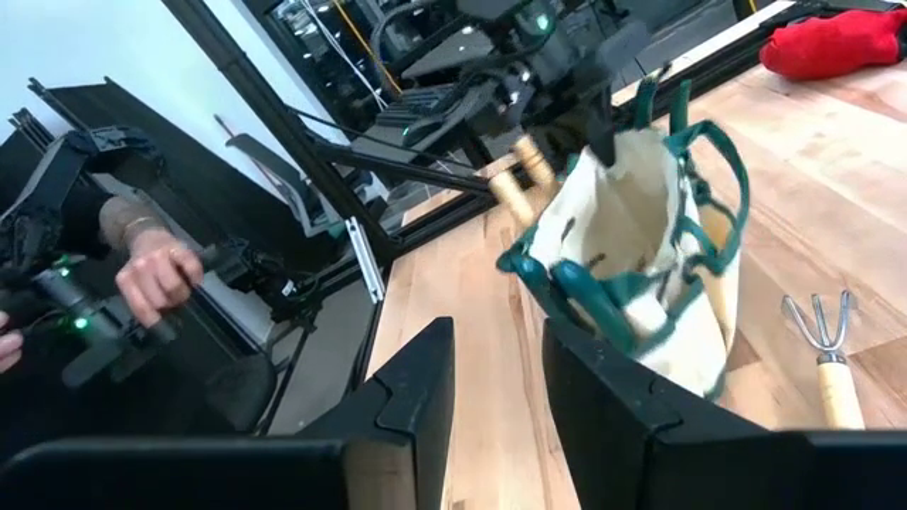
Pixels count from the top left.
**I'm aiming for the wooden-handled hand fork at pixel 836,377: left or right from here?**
I'd say right.

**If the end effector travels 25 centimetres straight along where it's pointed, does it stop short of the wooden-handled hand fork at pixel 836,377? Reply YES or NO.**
NO.

